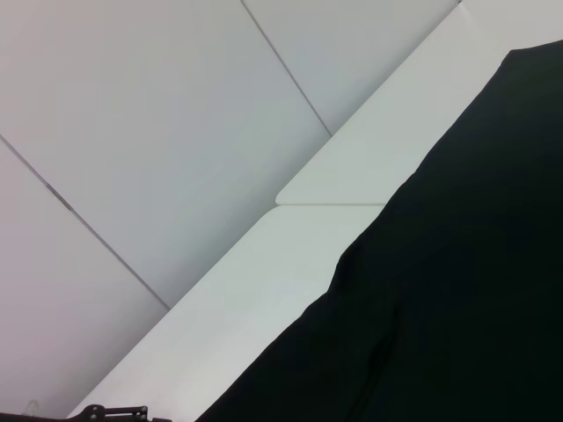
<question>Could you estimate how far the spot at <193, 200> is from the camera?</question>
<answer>Roughly 816 millimeters.</answer>
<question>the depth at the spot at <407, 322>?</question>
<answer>Roughly 417 millimeters.</answer>
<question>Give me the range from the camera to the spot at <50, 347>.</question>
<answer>Roughly 734 millimeters.</answer>
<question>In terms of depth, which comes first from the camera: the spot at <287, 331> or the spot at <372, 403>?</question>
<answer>The spot at <372, 403>.</answer>
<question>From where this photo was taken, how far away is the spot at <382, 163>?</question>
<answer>Roughly 693 millimeters.</answer>
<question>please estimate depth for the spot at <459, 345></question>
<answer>Roughly 370 millimeters.</answer>
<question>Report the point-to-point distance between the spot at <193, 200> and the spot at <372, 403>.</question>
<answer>Roughly 506 millimeters.</answer>
